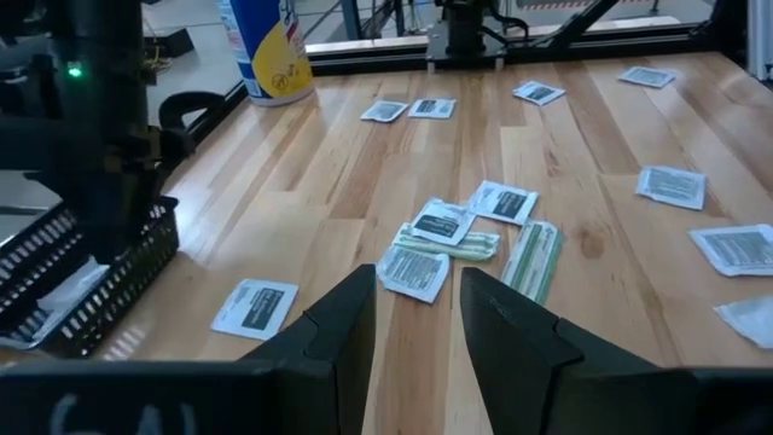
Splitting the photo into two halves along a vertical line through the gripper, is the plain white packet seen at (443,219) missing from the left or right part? left
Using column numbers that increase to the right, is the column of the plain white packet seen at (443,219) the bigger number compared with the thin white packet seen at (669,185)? no
